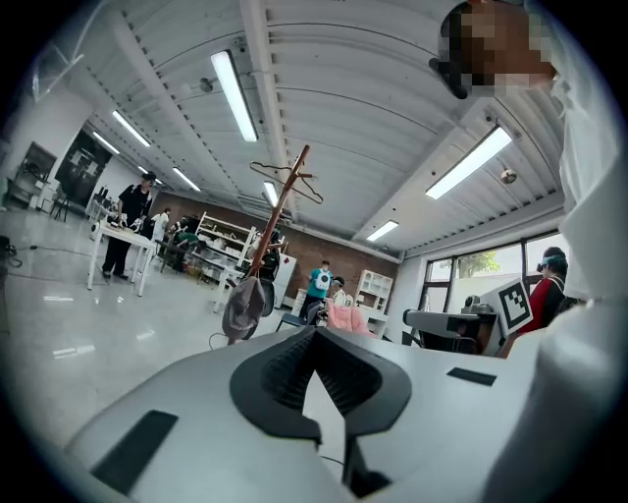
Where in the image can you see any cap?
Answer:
(245, 307)
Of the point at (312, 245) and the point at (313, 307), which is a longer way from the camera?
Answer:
point at (312, 245)
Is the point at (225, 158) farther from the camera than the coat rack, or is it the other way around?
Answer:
point at (225, 158)
